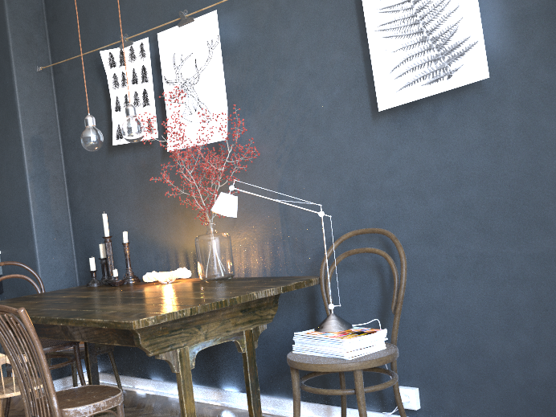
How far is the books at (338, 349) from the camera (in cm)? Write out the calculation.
Edge pixels: (293, 351), (385, 348)
Actual span ≈ 37.5 cm
Span in the image = √((385 − 293)² + (351 − 348)²) = 92 px
Focal length ≈ 710 px
Distance from the camera = focal length × actual span / span in the image = 710 × 37.5 / 92 = 289.4 cm
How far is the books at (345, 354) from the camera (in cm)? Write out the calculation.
Edge pixels: (292, 352), (385, 348)
Actual span ≈ 37.7 cm
Span in the image = √((385 − 292)² + (352 − 348)²) = 93 px
Distance from the camera = focal length × actual span / span in the image = 710 × 37.7 / 93 = 287.8 cm
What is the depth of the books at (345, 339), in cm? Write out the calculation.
Edge pixels: (294, 342), (386, 338)
Actual span ≈ 37.1 cm
Span in the image = √((386 − 294)² + (342 − 338)²) = 92 px
Distance from the camera = focal length × actual span / span in the image = 710 × 37.1 / 92 = 286.3 cm
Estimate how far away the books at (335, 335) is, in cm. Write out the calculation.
Edge pixels: (294, 336), (385, 331)
Actual span ≈ 37.0 cm
Span in the image = √((385 − 294)² + (336 − 331)²) = 91 px
Distance from the camera = focal length × actual span / span in the image = 710 × 37.0 / 91 = 288.7 cm
